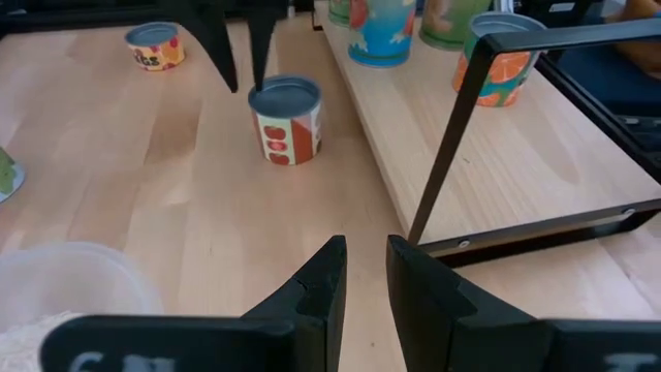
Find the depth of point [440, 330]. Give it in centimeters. 6.4
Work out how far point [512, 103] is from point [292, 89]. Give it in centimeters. 20.4
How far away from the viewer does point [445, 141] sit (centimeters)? 14.4
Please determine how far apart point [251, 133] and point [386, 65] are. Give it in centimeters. 15.7
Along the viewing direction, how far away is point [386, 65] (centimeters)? 34.4
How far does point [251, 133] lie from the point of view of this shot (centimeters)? 34.9
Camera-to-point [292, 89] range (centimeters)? 30.9
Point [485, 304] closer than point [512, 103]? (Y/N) Y
